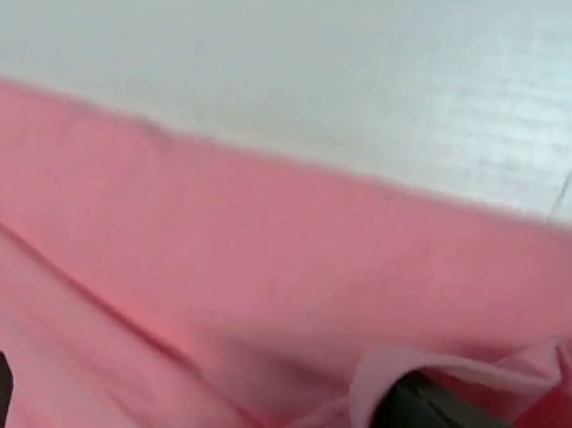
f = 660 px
### how far from the salmon-pink cloth seen at (x=205, y=309) are the gripper tips right now
Answer in a sentence.
The fingertips are 7.6cm from the salmon-pink cloth seen at (x=205, y=309).

